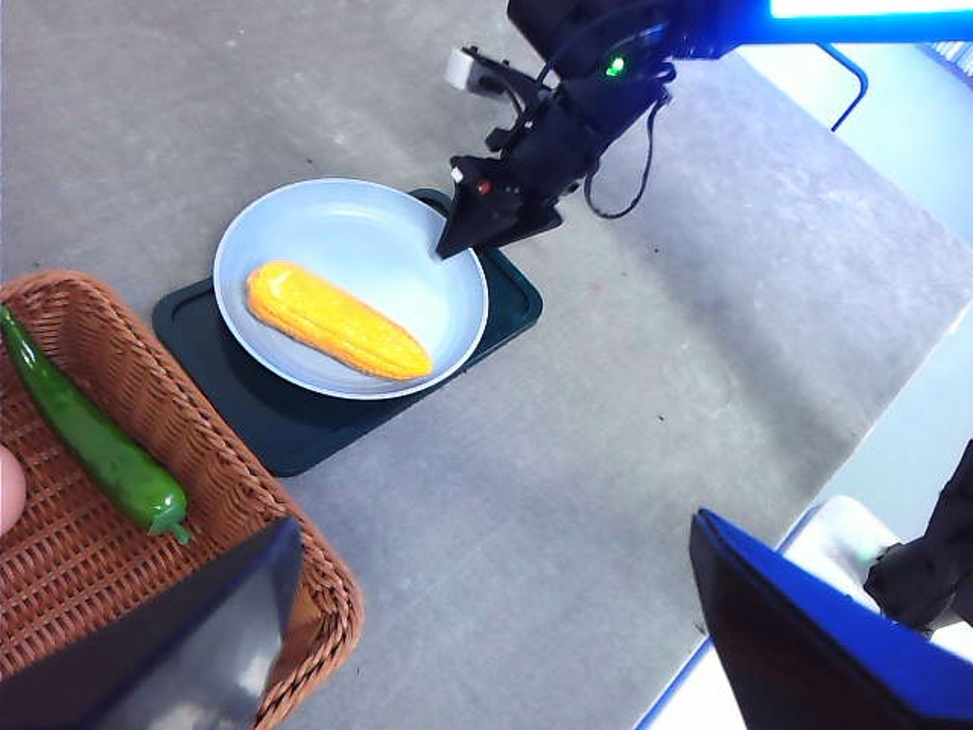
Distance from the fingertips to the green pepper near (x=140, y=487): 33.3 centimeters.
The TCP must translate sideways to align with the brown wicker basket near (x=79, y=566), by 23.6 centimeters left.
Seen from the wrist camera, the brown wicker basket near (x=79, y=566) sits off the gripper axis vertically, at 17.1 centimeters down.
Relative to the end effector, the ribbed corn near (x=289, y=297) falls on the left.
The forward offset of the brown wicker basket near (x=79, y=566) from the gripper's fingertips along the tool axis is 22.0 centimeters.
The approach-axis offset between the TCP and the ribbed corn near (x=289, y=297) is 37.5 centimeters.
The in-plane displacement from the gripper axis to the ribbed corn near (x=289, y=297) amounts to 15.0 centimeters left and 5.6 centimeters down.
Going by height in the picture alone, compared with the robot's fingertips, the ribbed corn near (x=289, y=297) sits higher.
